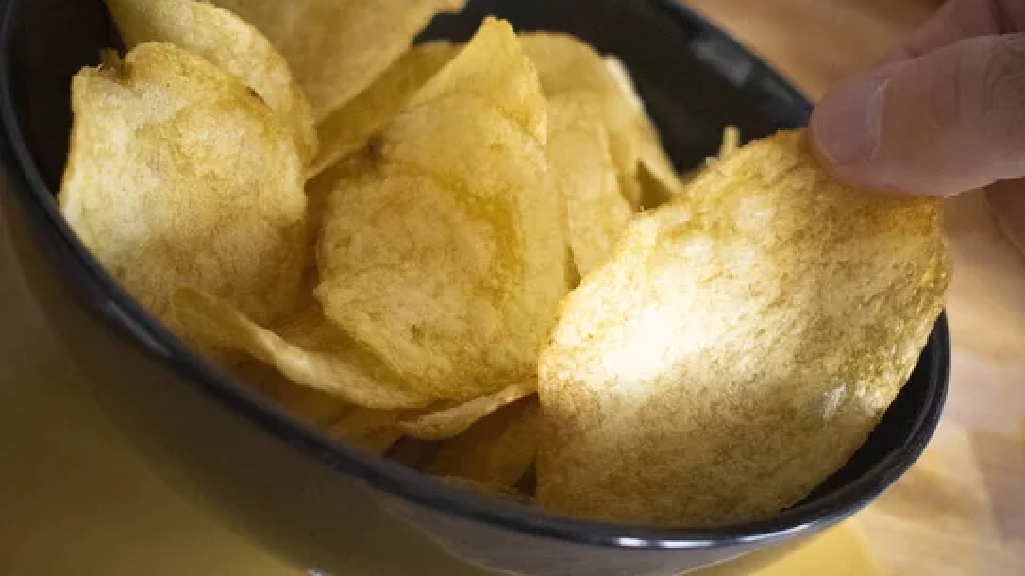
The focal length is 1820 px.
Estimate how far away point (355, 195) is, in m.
0.262
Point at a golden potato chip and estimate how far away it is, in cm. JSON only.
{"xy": [735, 342], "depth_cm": 25.0}
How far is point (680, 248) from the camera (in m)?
0.253
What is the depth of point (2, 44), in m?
0.235
